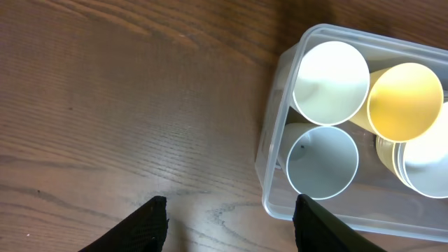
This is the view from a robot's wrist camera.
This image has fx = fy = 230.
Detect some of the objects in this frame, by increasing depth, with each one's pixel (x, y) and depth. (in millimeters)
1. yellow cup: [403, 101], 246 mm
2. white cup: [332, 80], 258 mm
3. white cup: [319, 162], 280 mm
4. yellow cup: [386, 151], 285 mm
5. white cup: [424, 162], 308 mm

